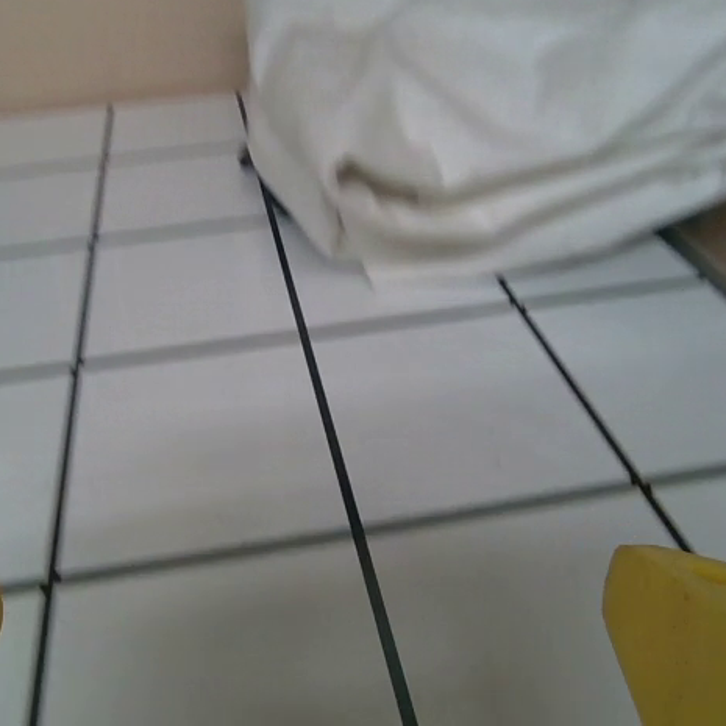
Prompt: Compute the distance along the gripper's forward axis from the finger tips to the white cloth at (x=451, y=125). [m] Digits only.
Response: 0.191

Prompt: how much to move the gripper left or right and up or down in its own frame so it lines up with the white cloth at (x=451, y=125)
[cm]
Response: 6.4 right; 4.6 up

